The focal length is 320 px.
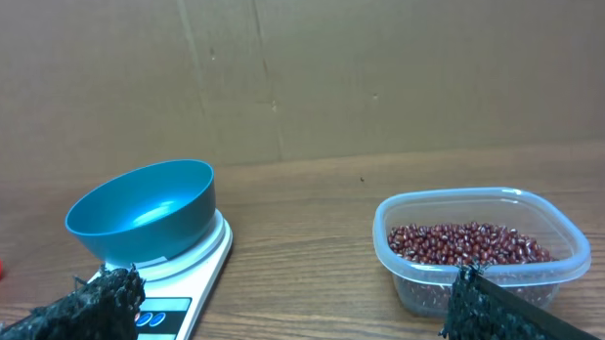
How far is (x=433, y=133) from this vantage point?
0.58 meters

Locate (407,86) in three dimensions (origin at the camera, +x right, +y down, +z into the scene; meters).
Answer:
(0.183, -0.146, 0.556)

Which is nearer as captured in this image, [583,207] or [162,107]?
[583,207]

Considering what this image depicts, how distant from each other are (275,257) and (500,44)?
18.96 inches

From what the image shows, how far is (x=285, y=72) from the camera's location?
0.58 meters

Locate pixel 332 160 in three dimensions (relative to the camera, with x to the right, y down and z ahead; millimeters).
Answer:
(59, -18, 617)

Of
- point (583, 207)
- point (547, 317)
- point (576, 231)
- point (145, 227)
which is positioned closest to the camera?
point (547, 317)

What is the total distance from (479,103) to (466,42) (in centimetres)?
10.5

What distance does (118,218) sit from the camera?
412 millimetres

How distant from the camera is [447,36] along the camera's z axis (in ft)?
1.68

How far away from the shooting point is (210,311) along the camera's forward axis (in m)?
0.33

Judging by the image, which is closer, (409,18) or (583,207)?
(583,207)

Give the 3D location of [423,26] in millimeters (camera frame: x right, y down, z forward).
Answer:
(197, -233, 513)

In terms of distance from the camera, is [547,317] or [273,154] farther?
[273,154]

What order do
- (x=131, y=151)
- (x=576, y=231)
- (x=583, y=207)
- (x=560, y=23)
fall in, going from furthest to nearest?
(x=131, y=151) > (x=560, y=23) > (x=583, y=207) > (x=576, y=231)

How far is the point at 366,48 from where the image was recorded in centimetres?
54.1

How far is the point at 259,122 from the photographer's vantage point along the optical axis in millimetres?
629

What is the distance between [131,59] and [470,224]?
646 millimetres

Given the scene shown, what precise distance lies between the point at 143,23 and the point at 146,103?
0.15 m

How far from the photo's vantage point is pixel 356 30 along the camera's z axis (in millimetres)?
532

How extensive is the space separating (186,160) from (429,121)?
0.42m

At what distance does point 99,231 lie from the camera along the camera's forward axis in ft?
1.25

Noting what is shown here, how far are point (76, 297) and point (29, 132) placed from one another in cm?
89.2
